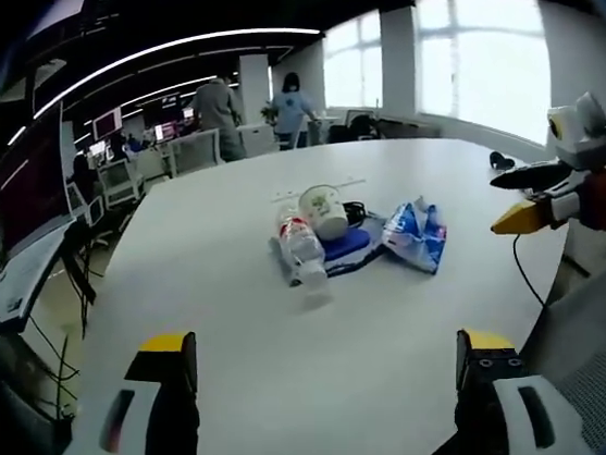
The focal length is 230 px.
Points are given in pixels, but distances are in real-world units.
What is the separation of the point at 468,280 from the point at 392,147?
0.994m

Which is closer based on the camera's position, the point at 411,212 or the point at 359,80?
the point at 411,212

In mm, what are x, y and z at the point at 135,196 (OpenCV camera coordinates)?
(-1916, -374, 2104)

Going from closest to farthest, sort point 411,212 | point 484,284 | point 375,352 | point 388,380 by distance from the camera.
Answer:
point 388,380
point 375,352
point 484,284
point 411,212

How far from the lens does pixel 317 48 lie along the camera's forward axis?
3.913 metres

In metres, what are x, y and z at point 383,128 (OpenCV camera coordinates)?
(1.012, -1.279, 2.650)

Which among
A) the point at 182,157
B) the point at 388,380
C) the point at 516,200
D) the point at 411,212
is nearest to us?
the point at 388,380

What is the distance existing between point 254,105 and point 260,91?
0.381m

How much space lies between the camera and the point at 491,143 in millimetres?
1704

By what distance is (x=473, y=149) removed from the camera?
121.3cm

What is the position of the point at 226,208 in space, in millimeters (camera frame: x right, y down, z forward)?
(-198, -50, 575)

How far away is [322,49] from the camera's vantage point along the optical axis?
376.8cm

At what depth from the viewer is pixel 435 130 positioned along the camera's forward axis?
2.245 meters

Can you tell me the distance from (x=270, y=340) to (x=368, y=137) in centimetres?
285.1

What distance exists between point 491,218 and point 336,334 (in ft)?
1.585

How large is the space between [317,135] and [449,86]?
199.0cm

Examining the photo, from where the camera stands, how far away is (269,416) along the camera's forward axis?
161 millimetres

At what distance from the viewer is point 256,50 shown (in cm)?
444.9

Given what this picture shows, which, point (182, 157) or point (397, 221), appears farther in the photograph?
point (182, 157)

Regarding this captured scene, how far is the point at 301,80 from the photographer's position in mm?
4813

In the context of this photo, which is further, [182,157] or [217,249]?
[182,157]

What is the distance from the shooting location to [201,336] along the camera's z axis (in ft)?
0.809

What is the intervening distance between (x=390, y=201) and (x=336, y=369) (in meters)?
0.426
